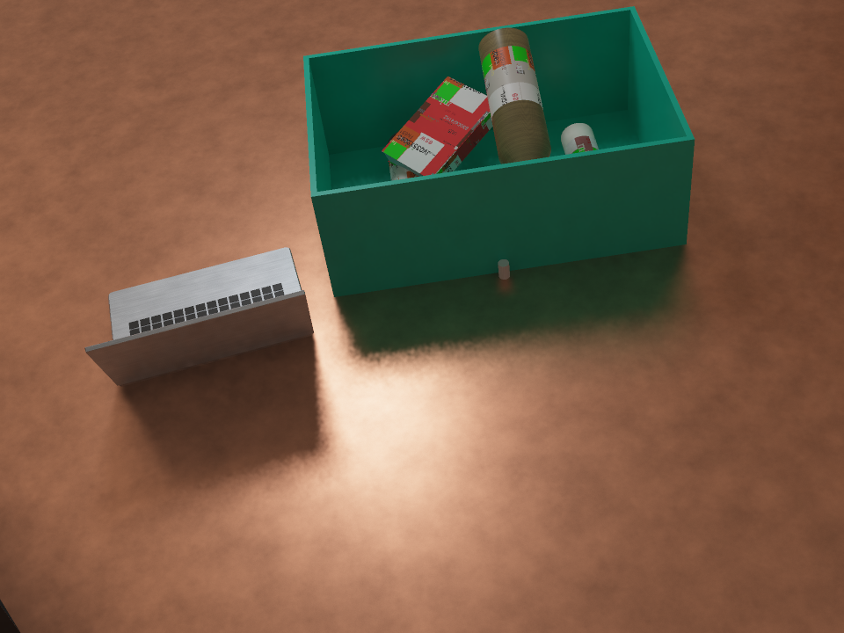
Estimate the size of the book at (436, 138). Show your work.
True size ≈ 19.0 cm
Endpoints: (409, 170), (479, 91)
Apparent size = √((479 - 409)² + (170 - 91)²) = 106 px
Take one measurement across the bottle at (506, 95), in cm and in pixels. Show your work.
True size ≈ 8.5 cm
Endpoints: (488, 99), (538, 90)
Apparent size = √((538 - 488)² + (99 - 90)²) = 51 px
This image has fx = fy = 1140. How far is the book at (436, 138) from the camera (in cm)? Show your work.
Depth = focal length · true size / apparent size = 1140 · 19.0 / 106 = 204.3 cm
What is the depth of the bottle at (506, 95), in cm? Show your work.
Depth = focal length · true size / apparent size = 1140 · 8.5 / 51 = 190.0 cm
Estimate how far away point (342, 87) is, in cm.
208.6
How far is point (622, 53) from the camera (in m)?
2.10
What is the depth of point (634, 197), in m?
1.83
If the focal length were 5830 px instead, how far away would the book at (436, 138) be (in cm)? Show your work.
Depth = focal length · true size / apparent size = 5830 · 19.0 / 106 = 1045.0 cm
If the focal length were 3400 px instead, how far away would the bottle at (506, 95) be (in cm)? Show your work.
Depth = focal length · true size / apparent size = 3400 · 8.5 / 51 = 566.7 cm
